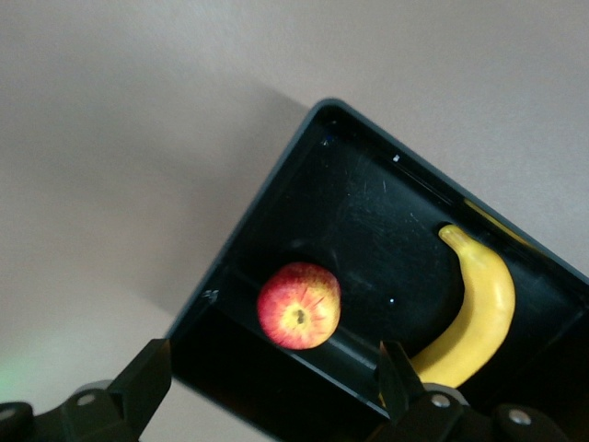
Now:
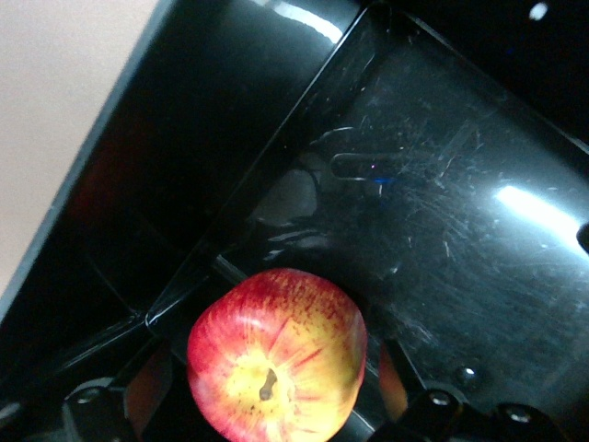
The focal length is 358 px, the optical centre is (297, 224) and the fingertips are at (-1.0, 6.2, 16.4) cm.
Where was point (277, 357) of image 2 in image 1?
[305, 303]
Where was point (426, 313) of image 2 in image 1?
[368, 275]
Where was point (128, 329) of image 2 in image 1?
[206, 307]
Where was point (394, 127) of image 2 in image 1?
[344, 184]
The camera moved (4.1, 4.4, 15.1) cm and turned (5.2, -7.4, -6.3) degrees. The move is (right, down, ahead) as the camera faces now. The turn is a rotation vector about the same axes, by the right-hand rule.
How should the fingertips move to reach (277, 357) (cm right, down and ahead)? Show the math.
Same point in image 1: (305, 303)
Lens distortion: small
Without the rotation = (305, 303) rotated by (-5.2, 7.4, 6.3) degrees = (341, 342)
Disparity in x = 341 − 277 = 64 px
Pixels from centre = 341 − 297 = 44 px
Depth = (focal length × move right − pixels from centre × move ahead) ÷ disparity = (358 × 4.1 − 44 × 15.1) ÷ 64 = (1467.8 − 664.4) ÷ 64 = 803.4 ÷ 64 = 12.6 cm
Right of the camera = (x − centre x) × depth ÷ focal length = (277 − 297) × 12.6 ÷ 358 = -0.7 cm
Down from the camera = (y − centre y) × depth ÷ focal length = (357 − 224) × 12.6 ÷ 358 = 4.7 cm
From the fingertips = (right, down, depth) − fingertips = (-0.7, 4.7, 12.6) − (-1.0, 6.2, 16.4) = (0.3, -1.5, -3.8) cm
Would closing now pinch that exact spot? no
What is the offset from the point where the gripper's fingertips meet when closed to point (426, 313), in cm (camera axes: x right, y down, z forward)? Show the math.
Same point in image 1: (368, 275)
Lens distortion: small
Without the rotation = (368, 275) rotated by (-5.2, 7.4, 6.3) degrees = (411, 322)
Disparity in x = 411 − 426 = -15 px
Pixels from centre = 411 − 297 = 114 px
Depth = (focal length × move right − pixels from centre × move ahead) ÷ disparity = (358 × 4.1 − 114 × 15.1) ÷ (-15) = (1467.8 − 1721.4) ÷ (-15) = -253.6 ÷ (-15) = 16.9 cm
Right of the camera = (x − centre x) × depth ÷ focal length = (426 − 297) × 16.9 ÷ 358 = 6.1 cm
Down from the camera = (y − centre y) × depth ÷ focal length = (313 − 224) × 16.9 ÷ 358 = 4.2 cm
From the fingertips = (right, down, depth) − fingertips = (6.1, 4.2, 16.9) − (-1.0, 6.2, 16.4) = (7.1, -2.0, 0.5) cm
Would closing now pinch that exact spot? no
